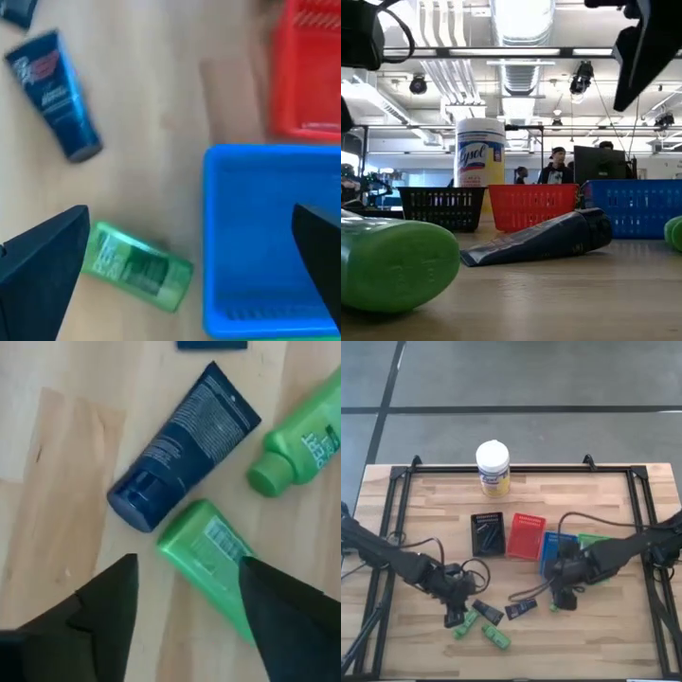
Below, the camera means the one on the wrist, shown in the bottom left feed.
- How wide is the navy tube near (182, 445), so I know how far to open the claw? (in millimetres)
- 32 mm
